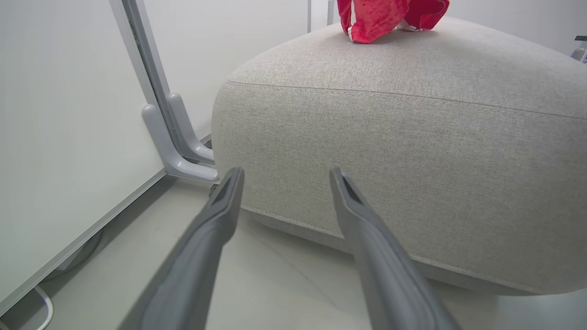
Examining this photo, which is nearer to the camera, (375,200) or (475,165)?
(475,165)

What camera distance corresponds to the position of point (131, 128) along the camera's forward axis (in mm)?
474

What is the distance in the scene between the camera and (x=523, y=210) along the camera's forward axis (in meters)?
0.215

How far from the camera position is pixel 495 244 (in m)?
0.243

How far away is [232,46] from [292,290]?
729mm

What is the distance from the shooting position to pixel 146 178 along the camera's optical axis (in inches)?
20.82

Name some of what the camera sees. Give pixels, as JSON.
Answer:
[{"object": "white cable", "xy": [50, 308]}]

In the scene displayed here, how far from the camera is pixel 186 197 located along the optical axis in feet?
1.945

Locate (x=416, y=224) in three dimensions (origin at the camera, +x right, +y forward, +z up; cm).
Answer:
(15.1, 27.2, -8.4)

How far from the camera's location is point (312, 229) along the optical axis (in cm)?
35.8

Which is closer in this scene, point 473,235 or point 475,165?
point 475,165

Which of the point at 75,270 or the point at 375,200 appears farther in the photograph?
the point at 75,270

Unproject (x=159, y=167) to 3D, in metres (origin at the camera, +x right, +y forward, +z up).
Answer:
(-0.339, 0.561, -0.028)

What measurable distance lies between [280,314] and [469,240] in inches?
11.77

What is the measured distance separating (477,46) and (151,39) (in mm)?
597

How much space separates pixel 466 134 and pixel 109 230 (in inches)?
27.38

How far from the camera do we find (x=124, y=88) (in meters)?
0.444

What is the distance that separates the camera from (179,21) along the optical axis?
0.534 metres
